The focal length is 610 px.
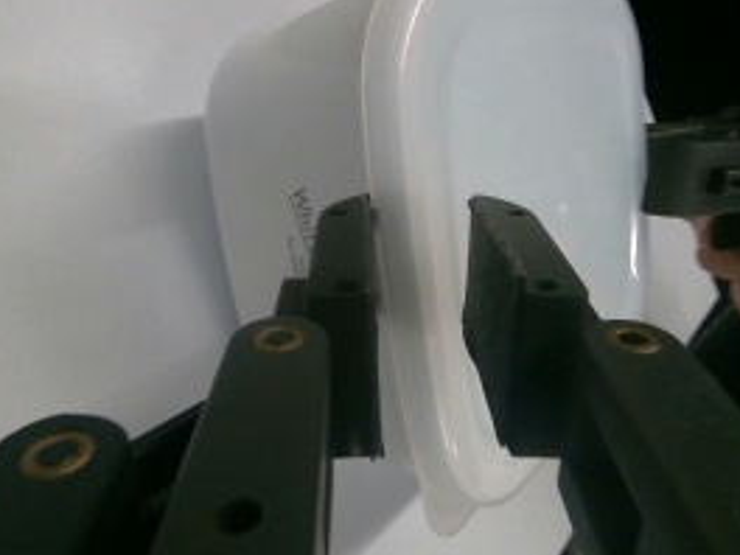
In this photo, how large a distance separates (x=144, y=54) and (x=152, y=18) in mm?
13

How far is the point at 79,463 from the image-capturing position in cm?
5.9

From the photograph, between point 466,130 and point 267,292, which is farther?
point 267,292

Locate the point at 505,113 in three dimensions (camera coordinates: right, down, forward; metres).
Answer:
(0.033, -0.039, 0.144)

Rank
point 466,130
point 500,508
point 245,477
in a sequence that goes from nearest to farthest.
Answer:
point 245,477 → point 466,130 → point 500,508

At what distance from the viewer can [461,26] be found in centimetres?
12.0

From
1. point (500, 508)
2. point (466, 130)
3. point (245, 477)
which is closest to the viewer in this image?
point (245, 477)

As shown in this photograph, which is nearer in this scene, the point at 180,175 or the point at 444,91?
the point at 444,91

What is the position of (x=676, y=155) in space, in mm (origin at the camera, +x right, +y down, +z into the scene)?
(95, -38, 184)

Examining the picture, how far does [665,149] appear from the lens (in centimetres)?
18.6

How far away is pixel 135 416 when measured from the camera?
0.450 ft

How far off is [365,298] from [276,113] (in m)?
0.075

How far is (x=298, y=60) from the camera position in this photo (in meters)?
0.135

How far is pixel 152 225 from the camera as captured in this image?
15.1 cm

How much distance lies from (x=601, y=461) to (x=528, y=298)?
0.021 m

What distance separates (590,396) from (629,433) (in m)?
0.011

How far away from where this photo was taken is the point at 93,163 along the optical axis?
0.470 feet

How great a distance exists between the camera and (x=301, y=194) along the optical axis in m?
0.144

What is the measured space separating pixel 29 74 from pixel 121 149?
2.5 centimetres

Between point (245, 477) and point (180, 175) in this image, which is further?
point (180, 175)

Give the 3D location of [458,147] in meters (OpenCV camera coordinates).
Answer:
(0.019, -0.028, 0.128)

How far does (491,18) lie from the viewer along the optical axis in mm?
128

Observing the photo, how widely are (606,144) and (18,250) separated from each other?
0.156m
